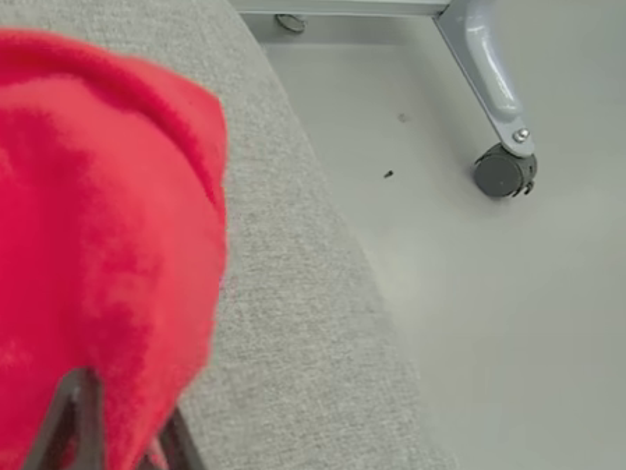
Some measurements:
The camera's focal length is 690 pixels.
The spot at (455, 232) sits 32.2 in from the camera.
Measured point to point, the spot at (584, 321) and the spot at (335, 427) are 28.6 in apart.
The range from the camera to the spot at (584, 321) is 33.6 in.
